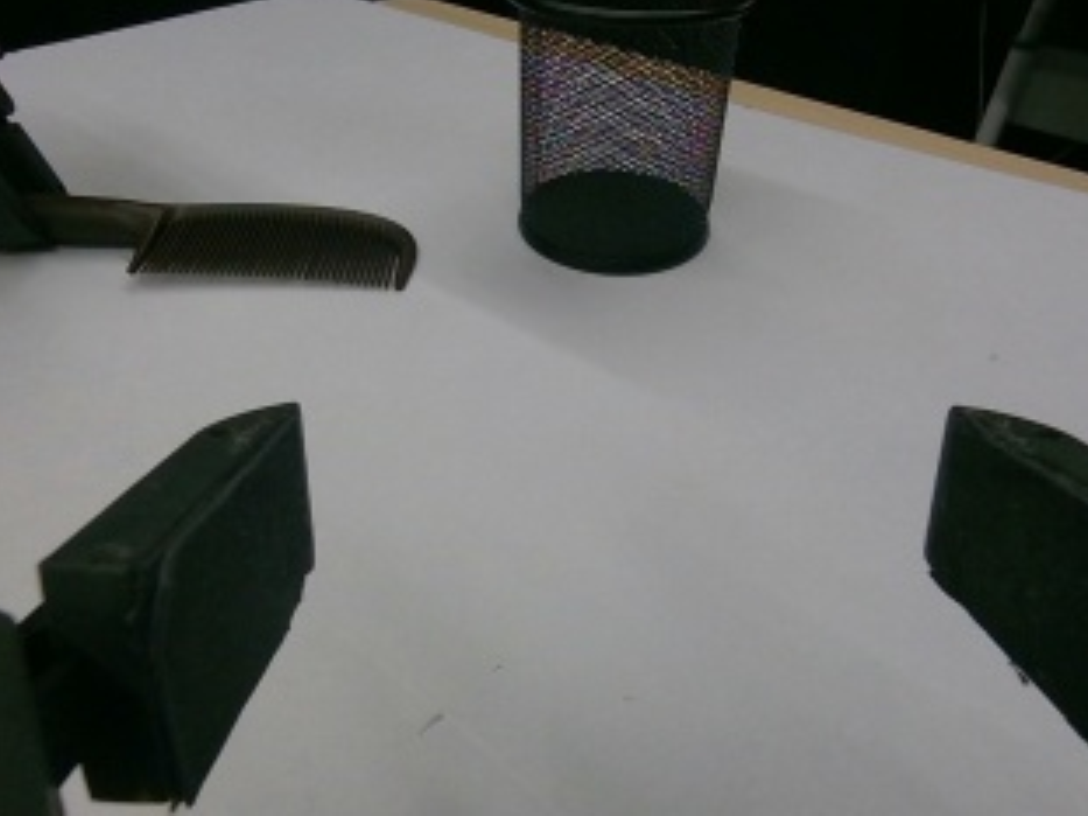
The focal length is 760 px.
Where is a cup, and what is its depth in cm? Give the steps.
Location: (620, 124)
Opposite edges: (523, 124), (722, 124)
Span in the image = 722 - 523 = 199 px
Physical span ~ 7.5 cm
Distance = focal length * physical span / span in the image = 760 * 7.5 / 199 = 28.6 cm
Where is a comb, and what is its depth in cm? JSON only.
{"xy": [271, 243], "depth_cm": 30.8}
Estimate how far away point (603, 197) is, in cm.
28.6
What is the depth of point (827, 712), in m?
0.171
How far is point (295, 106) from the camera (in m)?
0.433
